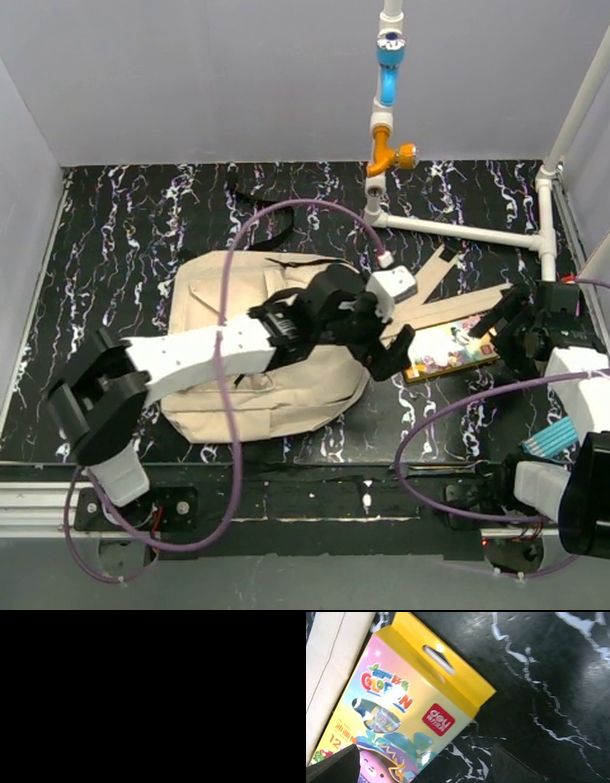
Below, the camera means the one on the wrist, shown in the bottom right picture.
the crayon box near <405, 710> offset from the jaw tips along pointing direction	0.030m
